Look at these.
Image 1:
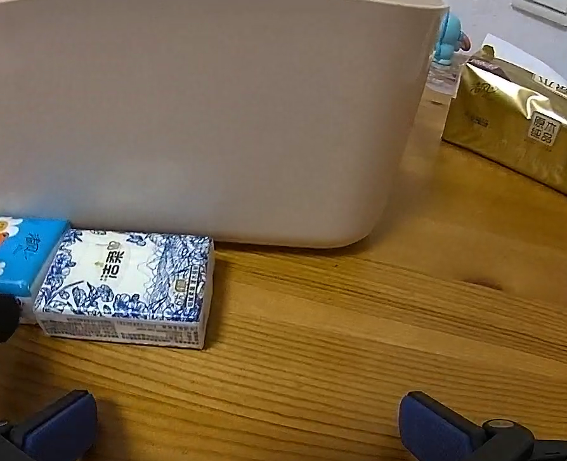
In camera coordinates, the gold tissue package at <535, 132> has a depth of 0.29 m.
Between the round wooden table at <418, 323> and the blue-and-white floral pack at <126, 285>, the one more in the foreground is the blue-and-white floral pack.
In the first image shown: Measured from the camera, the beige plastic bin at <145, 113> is 0.16 m away.
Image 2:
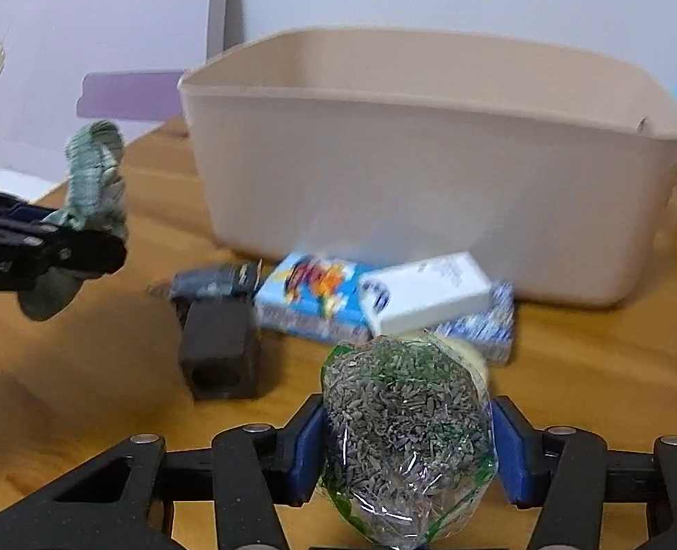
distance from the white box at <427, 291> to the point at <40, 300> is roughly 0.18 m
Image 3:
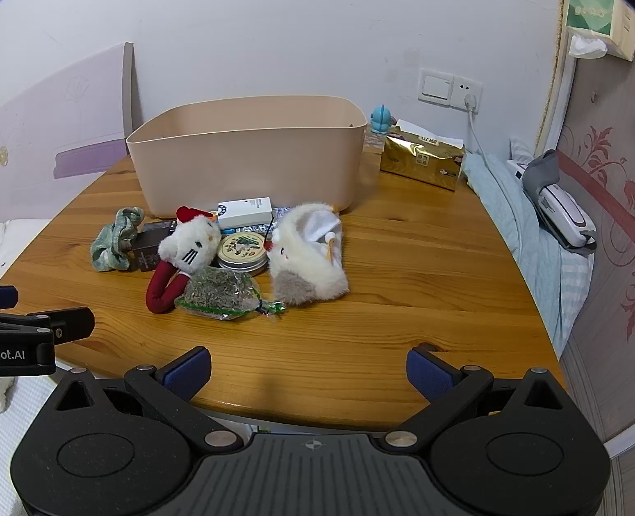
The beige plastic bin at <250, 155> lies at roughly 0.31 m from the camera.
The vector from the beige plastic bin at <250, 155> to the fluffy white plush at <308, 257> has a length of 0.13 m.
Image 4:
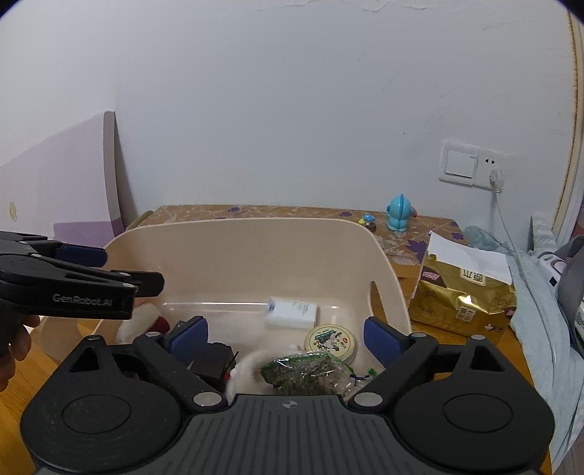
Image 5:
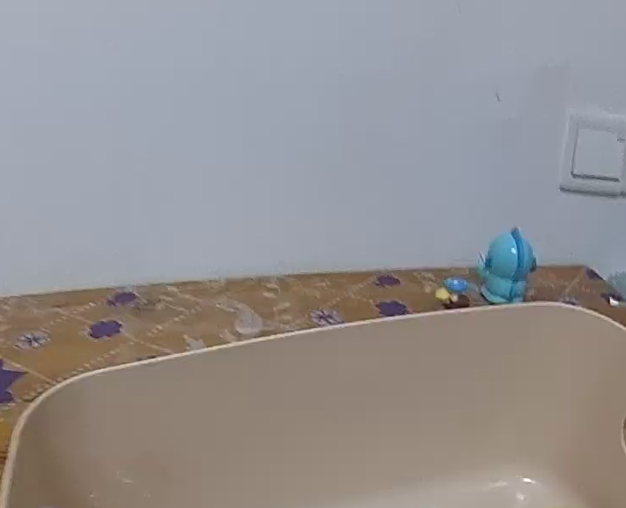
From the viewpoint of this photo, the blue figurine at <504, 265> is 0.57 m away.
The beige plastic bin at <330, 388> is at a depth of 0.30 m.
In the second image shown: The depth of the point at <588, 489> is 0.07 m.
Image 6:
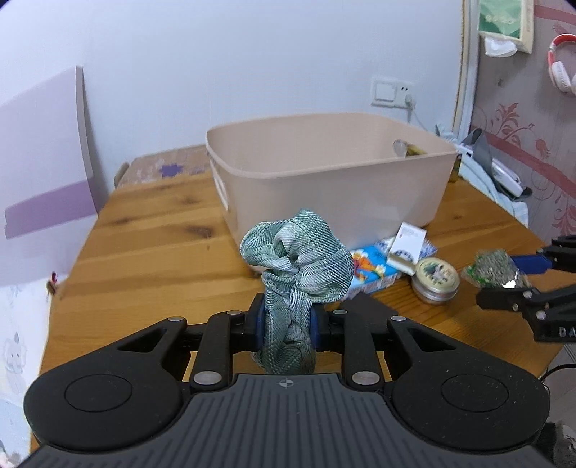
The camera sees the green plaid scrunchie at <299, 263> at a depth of 0.12 m.
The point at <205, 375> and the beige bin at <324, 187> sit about 0.18 m from each other.
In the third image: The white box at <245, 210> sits 0.32 m from the camera.
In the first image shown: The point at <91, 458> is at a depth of 0.13 m.
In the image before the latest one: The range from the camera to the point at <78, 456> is 0.25 m.
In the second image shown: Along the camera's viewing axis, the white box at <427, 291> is 0.24 m out.
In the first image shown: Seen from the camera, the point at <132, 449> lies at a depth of 0.14 m.
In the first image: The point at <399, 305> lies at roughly 0.20 m from the camera.
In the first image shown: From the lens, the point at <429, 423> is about 0.11 m away.
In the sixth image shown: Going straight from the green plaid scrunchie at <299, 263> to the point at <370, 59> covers 0.75 m.
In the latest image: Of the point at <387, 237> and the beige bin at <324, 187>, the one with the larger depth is the point at <387, 237>.
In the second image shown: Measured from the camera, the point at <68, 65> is 0.90 m away.
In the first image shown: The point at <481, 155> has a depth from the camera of 0.33 m.
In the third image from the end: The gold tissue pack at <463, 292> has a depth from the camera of 0.26 m.
